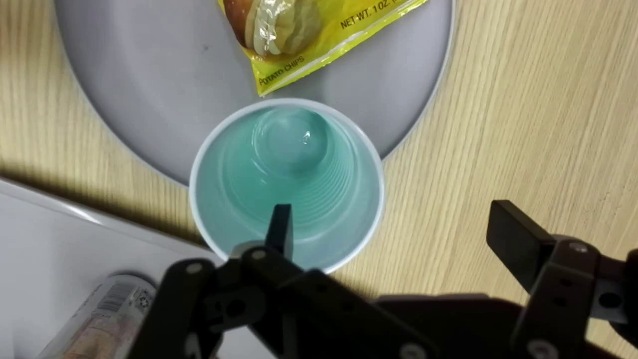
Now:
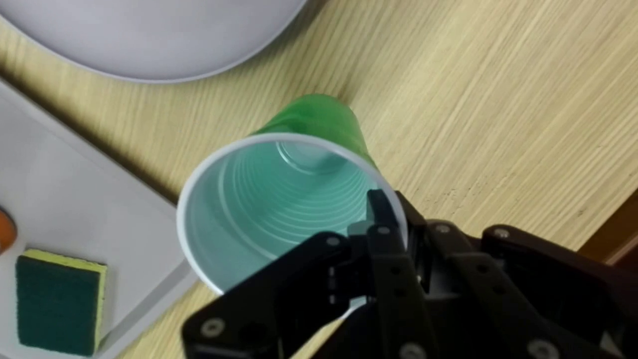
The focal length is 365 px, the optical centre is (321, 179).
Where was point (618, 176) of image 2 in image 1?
out of view
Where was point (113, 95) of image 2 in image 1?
hidden
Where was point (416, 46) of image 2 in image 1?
[533, 97]
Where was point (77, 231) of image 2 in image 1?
out of view
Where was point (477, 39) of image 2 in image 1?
[589, 69]
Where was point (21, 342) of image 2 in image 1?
out of view
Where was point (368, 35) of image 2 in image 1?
[487, 104]
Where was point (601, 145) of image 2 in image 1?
out of view
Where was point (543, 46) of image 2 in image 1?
out of view
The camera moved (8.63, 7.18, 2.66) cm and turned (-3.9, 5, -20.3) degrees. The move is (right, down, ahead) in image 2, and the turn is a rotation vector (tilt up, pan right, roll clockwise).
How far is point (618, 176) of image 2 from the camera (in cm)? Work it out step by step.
Same point in image 1: out of view, so can't triangulate
Depth ≈ 31.4 cm
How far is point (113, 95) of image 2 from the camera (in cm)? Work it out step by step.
Same point in image 1: hidden, so can't triangulate
Depth ≈ 28.4 cm
